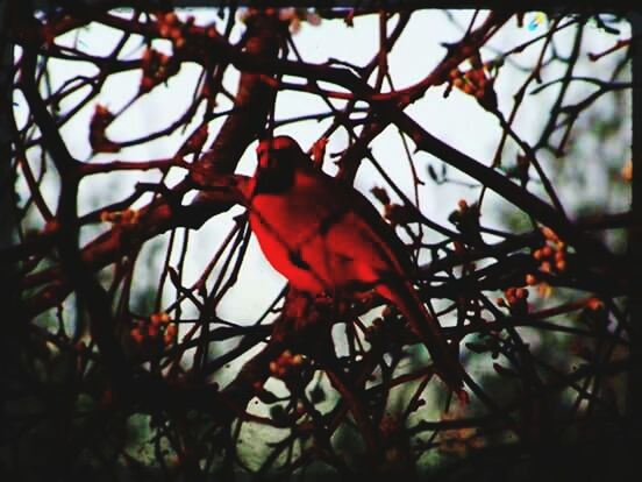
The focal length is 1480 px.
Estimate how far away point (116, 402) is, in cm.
77.6
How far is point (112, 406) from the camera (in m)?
0.777
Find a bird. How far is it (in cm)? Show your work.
Pixel: (336, 242)
Edges: (257, 163), (462, 368)
Size in pixels = sqrt((462 - 257)^2 + (368 - 163)^2) = 290 px
Actual size ≈ 18.5 cm
Distance = focal length * actual size / size in pixels = 1480 * 18.5 / 290 = 94.4 cm
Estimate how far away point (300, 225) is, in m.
0.965
